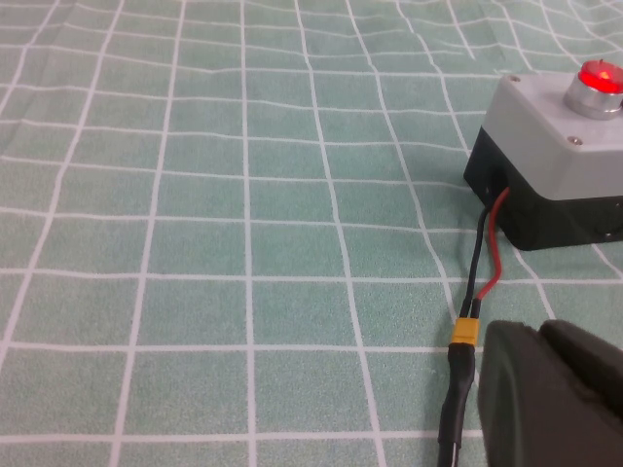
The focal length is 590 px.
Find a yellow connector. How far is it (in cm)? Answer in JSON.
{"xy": [466, 334], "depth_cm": 25.8}
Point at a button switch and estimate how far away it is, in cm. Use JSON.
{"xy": [600, 76], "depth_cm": 28.8}
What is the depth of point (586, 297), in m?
0.293
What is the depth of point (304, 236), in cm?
30.1
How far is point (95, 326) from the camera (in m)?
0.248
